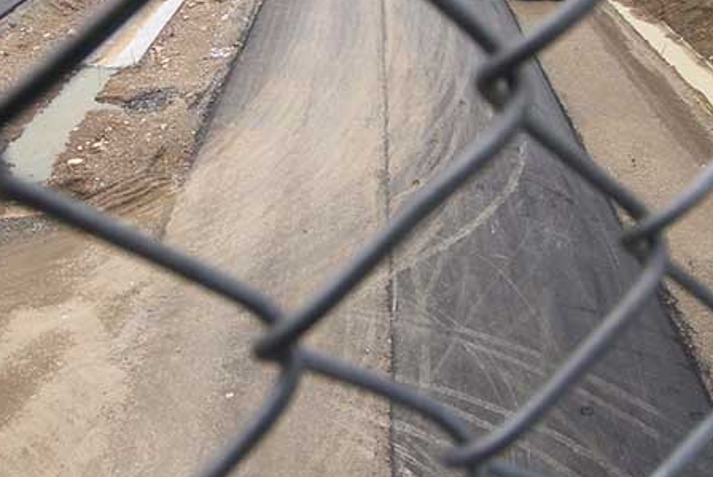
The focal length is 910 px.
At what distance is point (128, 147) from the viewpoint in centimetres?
1177

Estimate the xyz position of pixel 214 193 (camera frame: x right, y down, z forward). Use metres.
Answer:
(-1.72, -0.54, 10.88)

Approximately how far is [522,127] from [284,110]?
1227 centimetres

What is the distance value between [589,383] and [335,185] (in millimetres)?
4122

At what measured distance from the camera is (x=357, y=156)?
38.9 feet

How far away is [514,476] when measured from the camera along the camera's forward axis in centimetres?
154

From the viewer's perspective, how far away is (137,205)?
10.7 meters

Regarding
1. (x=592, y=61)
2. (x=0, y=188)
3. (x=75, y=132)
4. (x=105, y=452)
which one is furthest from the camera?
(x=592, y=61)

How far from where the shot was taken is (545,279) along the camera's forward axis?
31.3ft

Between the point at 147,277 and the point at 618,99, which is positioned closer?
the point at 147,277

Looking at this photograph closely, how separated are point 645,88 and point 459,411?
8.71m

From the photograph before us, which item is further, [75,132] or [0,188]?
[75,132]

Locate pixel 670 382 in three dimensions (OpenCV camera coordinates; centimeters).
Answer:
(267, 122, 841)

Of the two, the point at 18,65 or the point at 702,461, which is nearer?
the point at 702,461

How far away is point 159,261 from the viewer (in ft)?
3.01

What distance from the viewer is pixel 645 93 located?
48.1 ft

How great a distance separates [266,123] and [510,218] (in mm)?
3951

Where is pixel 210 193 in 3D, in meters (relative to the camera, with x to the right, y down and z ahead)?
(-1.76, -0.54, 10.89)

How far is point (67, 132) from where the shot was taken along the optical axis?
485 inches

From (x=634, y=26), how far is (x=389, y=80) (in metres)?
6.31

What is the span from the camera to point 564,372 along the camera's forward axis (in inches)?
53.1

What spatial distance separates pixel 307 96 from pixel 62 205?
42.7 feet

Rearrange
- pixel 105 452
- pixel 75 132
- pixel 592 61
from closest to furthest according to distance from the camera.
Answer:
1. pixel 105 452
2. pixel 75 132
3. pixel 592 61
